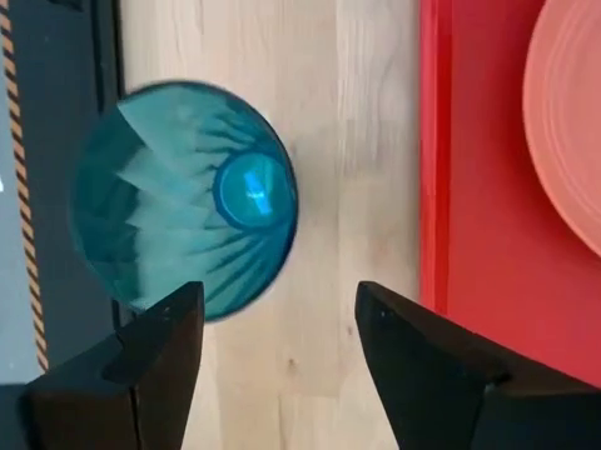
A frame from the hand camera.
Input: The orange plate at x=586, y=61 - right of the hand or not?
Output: yep
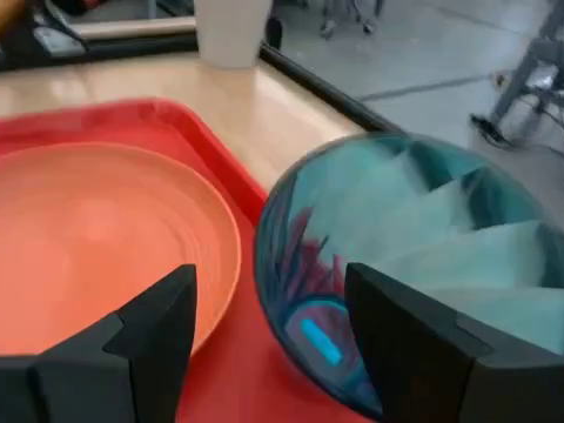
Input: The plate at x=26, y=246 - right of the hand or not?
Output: nope
